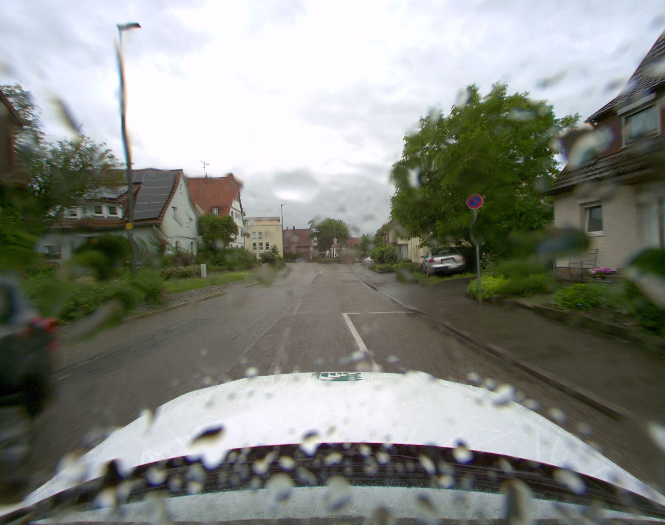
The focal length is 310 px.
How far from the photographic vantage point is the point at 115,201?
837 inches

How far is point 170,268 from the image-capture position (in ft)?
67.4

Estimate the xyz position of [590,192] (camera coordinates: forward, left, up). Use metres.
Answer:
(9.14, -7.63, 2.05)

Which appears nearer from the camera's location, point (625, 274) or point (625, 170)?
point (625, 274)

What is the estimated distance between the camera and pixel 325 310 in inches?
356

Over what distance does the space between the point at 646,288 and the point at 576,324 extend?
1.48 m

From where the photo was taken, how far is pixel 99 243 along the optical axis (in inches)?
760

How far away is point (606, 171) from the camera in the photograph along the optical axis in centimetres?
847

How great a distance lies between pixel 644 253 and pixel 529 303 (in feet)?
11.7

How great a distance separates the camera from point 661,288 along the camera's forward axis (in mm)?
4215

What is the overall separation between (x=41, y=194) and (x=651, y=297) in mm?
20823

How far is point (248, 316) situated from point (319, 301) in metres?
3.14

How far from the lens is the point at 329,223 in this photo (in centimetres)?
6471

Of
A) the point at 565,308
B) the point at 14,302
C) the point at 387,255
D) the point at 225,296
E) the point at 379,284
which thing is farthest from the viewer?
the point at 387,255

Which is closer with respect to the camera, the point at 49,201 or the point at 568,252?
the point at 568,252

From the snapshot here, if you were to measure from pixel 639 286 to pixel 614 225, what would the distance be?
526cm

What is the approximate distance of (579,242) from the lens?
9625 mm

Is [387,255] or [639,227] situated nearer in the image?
[639,227]

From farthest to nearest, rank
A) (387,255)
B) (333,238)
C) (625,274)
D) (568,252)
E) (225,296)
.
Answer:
(333,238) > (387,255) > (225,296) > (568,252) > (625,274)

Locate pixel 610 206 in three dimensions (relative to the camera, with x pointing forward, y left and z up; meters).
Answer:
(8.52, -7.66, 1.53)

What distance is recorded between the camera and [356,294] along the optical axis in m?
12.8

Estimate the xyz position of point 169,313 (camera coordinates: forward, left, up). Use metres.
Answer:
(8.76, 4.65, -1.43)

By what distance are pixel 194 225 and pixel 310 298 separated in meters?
20.5
